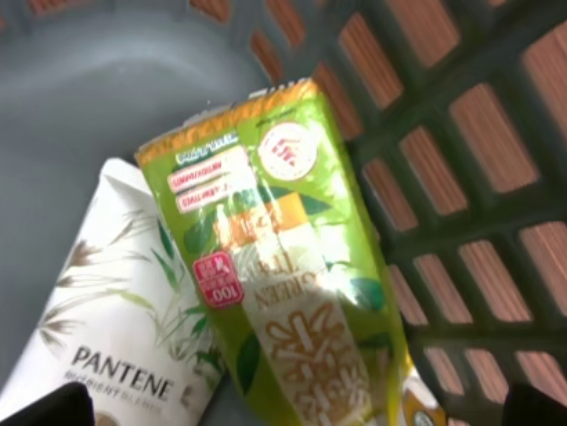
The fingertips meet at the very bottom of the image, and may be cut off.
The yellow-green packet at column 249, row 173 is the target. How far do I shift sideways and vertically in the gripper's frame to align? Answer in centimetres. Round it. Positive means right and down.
-1, -4
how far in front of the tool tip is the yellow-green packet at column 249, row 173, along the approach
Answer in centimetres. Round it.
4
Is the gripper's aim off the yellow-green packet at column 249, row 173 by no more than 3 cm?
no
